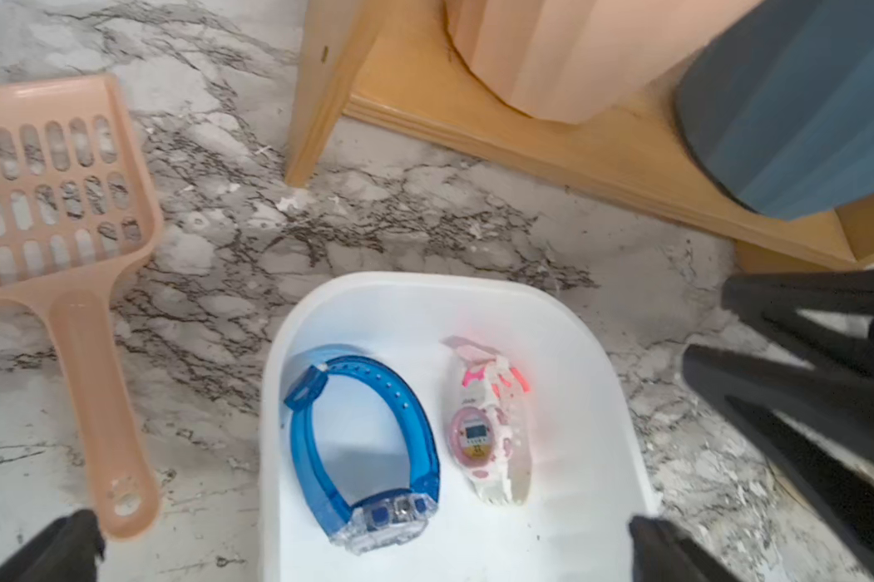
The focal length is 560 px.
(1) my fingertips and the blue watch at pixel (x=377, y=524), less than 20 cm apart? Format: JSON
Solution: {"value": true}
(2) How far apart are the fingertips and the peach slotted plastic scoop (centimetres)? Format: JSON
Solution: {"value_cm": 23.2}
